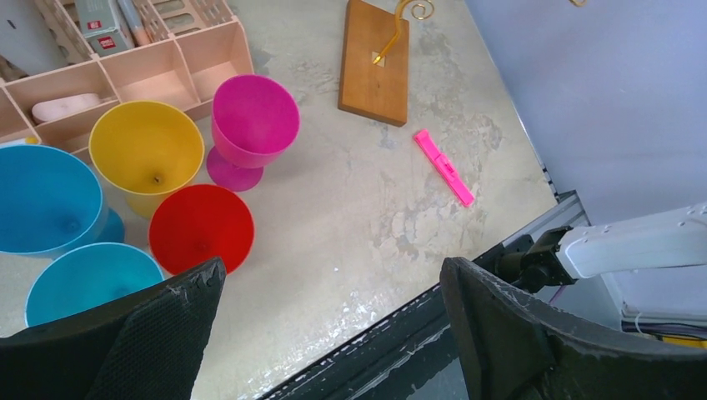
Which direction, left or right, would you tug the yellow cup at (146, 142) to get it nearer the middle of the image?
right

If I want to set a napkin beside the magenta cup at (256, 112) on the side facing the yellow cup at (146, 142), which side of the magenta cup at (256, 112) is that in the image, left or right?
left

